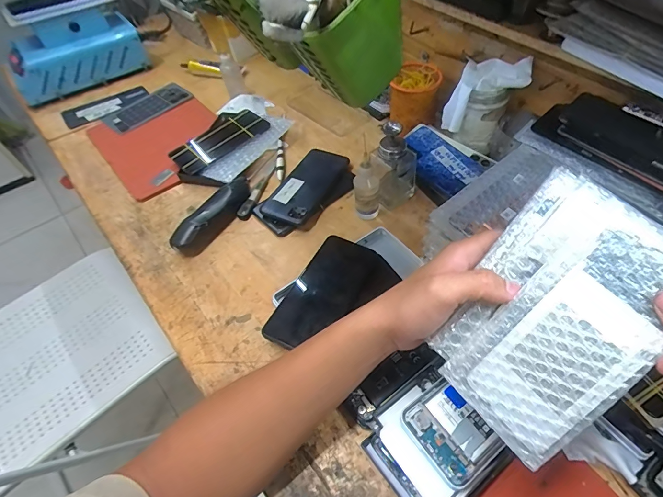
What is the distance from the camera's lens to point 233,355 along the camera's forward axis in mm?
441

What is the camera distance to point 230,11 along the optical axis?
11.52 inches

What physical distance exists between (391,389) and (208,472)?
17.1 centimetres

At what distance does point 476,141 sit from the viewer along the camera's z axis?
0.565 metres

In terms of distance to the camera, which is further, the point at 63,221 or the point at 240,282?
the point at 63,221

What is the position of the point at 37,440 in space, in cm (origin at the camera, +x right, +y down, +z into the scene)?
(-47.1, 31.2, 67.3)

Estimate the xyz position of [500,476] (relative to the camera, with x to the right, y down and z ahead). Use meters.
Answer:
(0.157, 0.209, 0.333)

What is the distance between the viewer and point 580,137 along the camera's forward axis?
407mm

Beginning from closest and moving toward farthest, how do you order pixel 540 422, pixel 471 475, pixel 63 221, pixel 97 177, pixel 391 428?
pixel 540 422 < pixel 471 475 < pixel 391 428 < pixel 97 177 < pixel 63 221

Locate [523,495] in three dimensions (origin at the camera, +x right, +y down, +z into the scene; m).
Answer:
(0.173, 0.220, 0.321)

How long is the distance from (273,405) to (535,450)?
200 mm

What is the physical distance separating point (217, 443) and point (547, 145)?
469 millimetres

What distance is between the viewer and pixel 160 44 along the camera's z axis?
2.813 feet

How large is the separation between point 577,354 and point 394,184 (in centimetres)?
35.0

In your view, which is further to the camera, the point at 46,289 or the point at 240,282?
the point at 46,289

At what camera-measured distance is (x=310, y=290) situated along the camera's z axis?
18.07 inches

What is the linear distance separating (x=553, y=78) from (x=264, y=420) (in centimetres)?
52.5

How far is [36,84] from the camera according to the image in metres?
0.755

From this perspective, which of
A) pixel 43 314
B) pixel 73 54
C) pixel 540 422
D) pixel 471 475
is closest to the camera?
pixel 540 422

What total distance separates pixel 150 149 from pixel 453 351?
712 millimetres

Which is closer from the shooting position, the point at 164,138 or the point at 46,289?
the point at 164,138

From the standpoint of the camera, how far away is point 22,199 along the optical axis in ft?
4.665

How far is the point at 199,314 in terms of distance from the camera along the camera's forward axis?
1.563 feet
